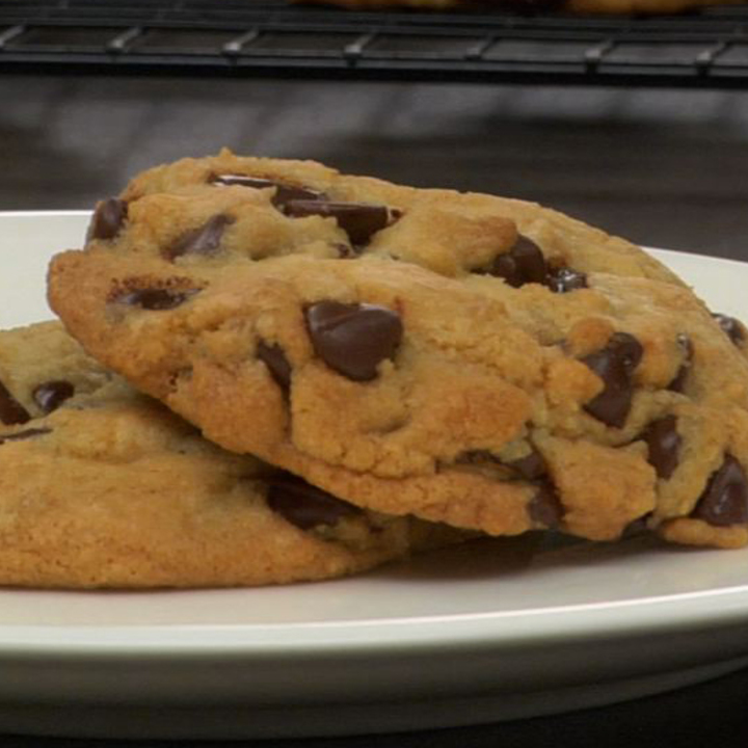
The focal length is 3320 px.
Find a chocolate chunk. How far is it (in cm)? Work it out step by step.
Position in the image: (347, 216)
Endpoints: (283, 207), (393, 222)
Span in pixels = √((393 − 283)² + (222 − 207)²) = 111 px
Actual span ≈ 1.2 cm
Distance = focal length × actual span ÷ span in pixels = 3320 × 1.2 ÷ 111 = 35.9 cm
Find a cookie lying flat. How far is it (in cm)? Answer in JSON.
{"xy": [442, 355], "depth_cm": 34.4}
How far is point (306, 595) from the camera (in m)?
0.336
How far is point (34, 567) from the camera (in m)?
0.337
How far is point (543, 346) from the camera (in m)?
0.350
